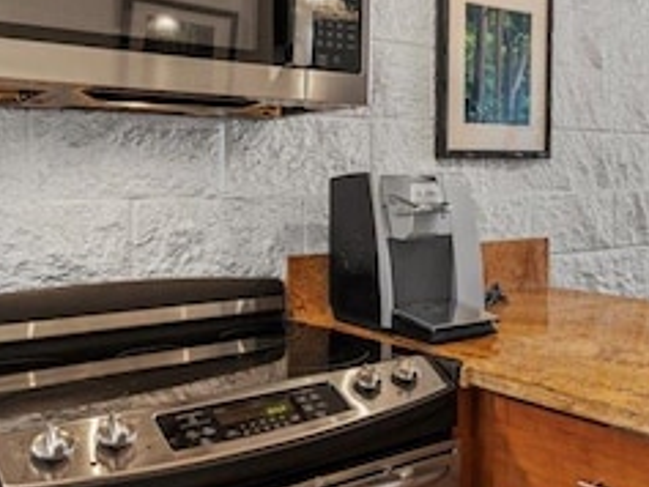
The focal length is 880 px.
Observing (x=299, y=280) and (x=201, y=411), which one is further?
(x=299, y=280)

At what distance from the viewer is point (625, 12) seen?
8.63 feet

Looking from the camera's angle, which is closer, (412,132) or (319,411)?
(319,411)

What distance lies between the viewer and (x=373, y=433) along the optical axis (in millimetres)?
1386

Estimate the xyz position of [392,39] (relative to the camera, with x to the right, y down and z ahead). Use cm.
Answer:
(17, -51, 217)

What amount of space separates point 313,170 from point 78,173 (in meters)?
0.51

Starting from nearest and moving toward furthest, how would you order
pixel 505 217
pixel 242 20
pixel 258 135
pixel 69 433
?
pixel 69 433 < pixel 242 20 < pixel 258 135 < pixel 505 217

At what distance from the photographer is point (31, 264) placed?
1.75 meters

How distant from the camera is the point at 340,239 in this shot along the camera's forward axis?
1907 mm

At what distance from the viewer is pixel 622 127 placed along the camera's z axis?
2652 mm

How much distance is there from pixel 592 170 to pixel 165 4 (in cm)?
153

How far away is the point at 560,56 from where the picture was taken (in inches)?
97.9

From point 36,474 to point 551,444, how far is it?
0.72m

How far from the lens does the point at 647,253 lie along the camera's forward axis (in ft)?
8.96

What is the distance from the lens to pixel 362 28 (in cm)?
169

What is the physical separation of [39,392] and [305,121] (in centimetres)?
81

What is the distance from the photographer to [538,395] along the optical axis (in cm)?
137

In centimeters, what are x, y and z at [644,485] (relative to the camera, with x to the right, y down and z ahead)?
(45, 34, 121)

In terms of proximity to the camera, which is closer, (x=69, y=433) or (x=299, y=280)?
(x=69, y=433)

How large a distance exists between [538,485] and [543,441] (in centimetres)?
7

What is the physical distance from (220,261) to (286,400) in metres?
0.62

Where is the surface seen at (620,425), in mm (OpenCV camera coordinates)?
(420, 260, 1215)

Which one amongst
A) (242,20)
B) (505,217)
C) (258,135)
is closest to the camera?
(242,20)
